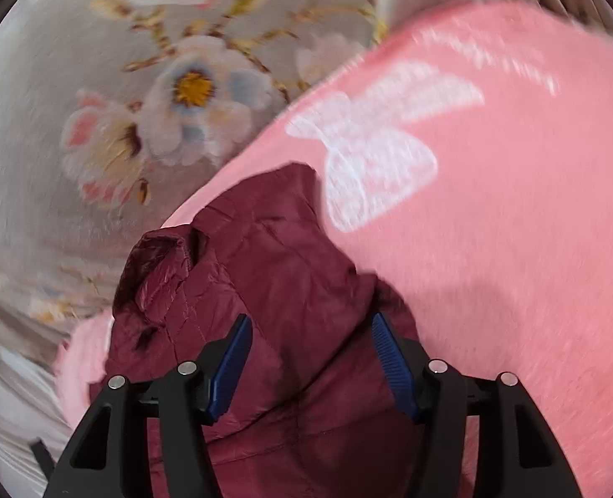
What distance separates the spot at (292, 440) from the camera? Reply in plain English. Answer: It's 0.123 m away.
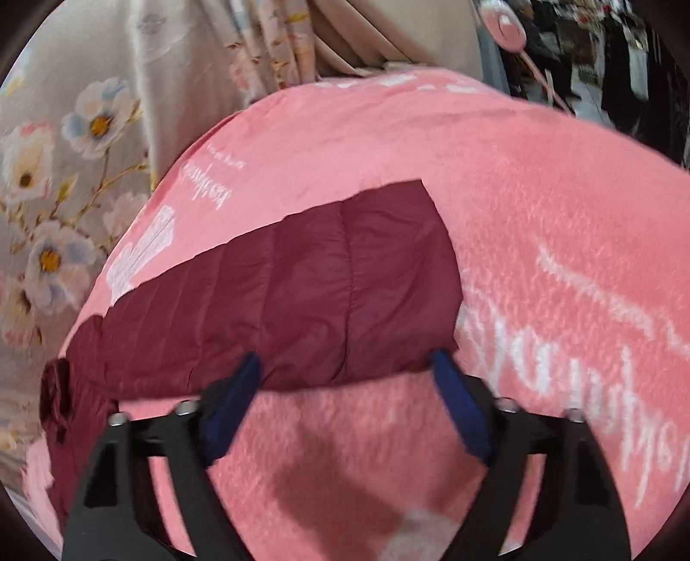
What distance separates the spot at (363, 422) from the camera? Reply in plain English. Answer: It's 0.110 m away.
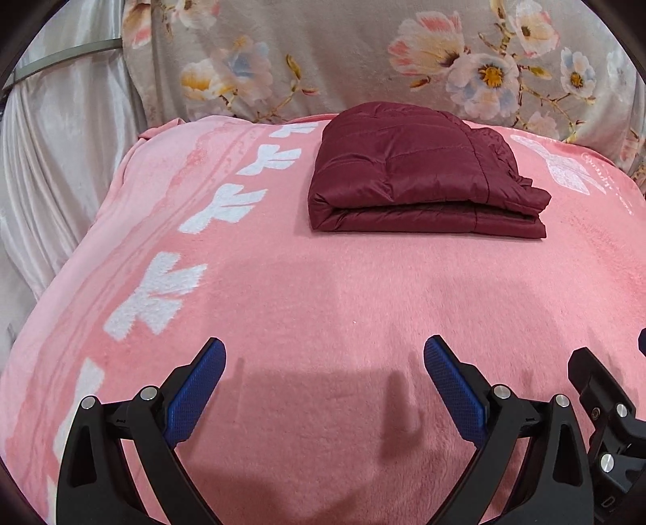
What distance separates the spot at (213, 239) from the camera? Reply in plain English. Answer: It's 0.247 m away.
